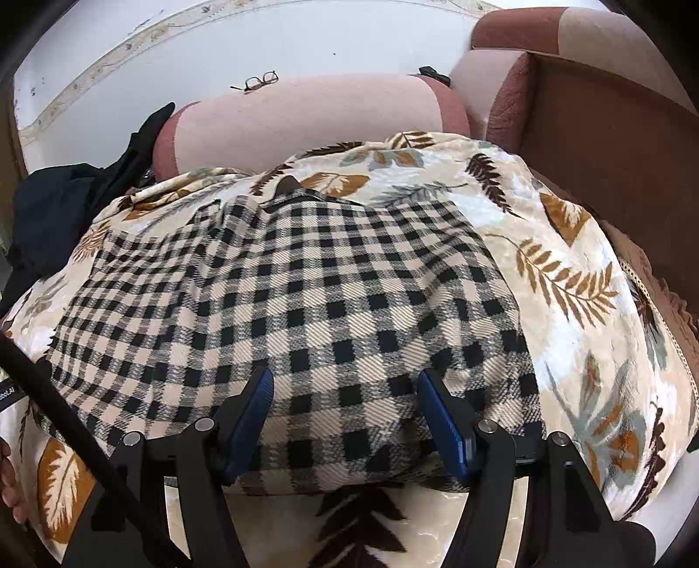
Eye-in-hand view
Figure out the depth difference between the spot at (x=293, y=361) and the closer spot at (x=311, y=455)
a. 0.027 m b. 0.043 m c. 0.070 m d. 0.017 m
b
Compare the spot at (x=227, y=374) with the spot at (x=447, y=441): which one is closer to the camera?
a. the spot at (x=447, y=441) b. the spot at (x=227, y=374)
a
is the spot at (x=302, y=524) further away than 0.06 m from cam
a. No b. Yes
b
Measure how far the spot at (x=227, y=374) and the spot at (x=302, y=524) are from each other.
a. 0.177 m b. 0.059 m c. 0.307 m d. 0.102 m
d
What depth does the camera see the spot at (x=350, y=334) at?
a. 0.236 m b. 0.156 m c. 0.356 m d. 0.103 m
b
From the spot at (x=447, y=441), how far is the spot at (x=311, y=455)?
a. 0.064 m b. 0.041 m c. 0.026 m
a
From where this photo was taken, how far away is the spot at (x=221, y=391)?
a. 0.058 m b. 0.146 m c. 0.092 m d. 0.037 m
b
